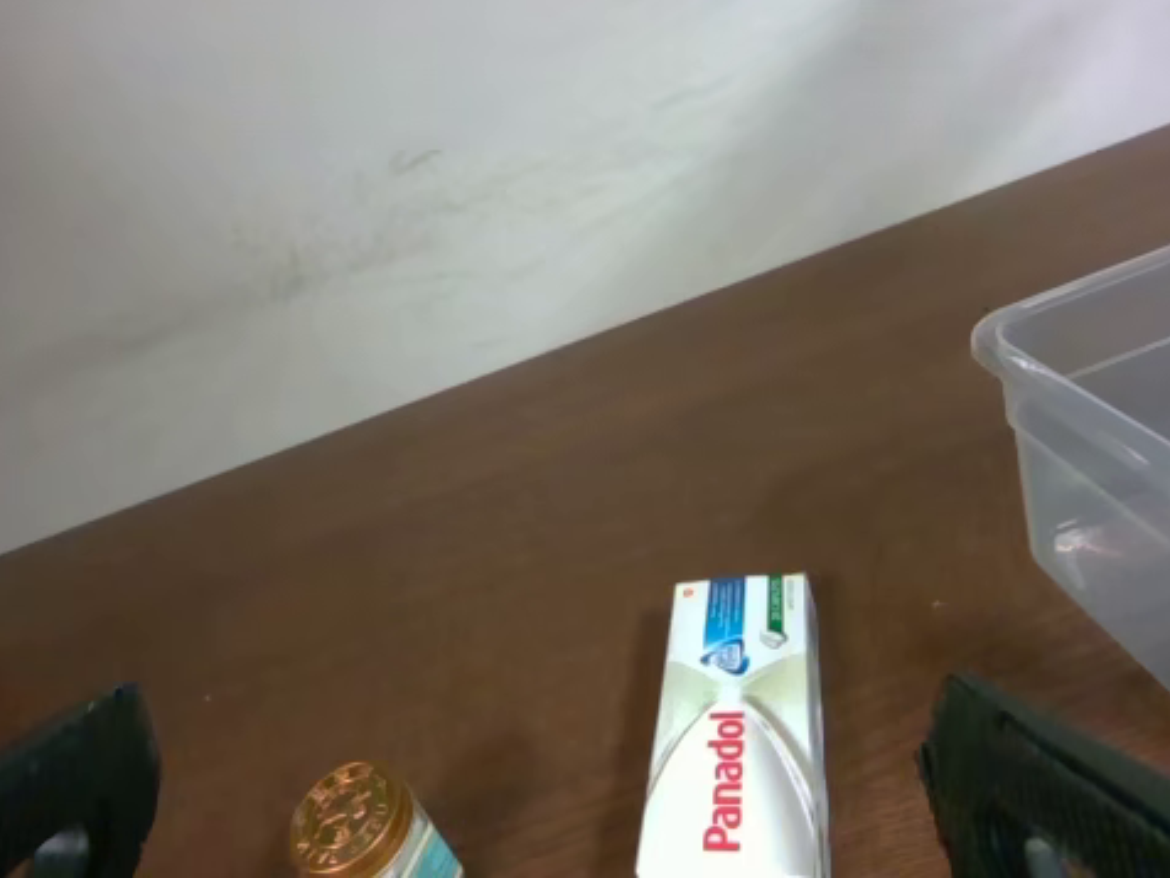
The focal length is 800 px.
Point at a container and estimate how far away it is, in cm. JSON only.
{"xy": [362, 832], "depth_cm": 22.9}
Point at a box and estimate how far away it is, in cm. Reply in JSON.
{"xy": [733, 802], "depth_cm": 23.3}
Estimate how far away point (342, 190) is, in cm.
56.5
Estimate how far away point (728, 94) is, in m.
0.559
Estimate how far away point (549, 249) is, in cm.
59.6
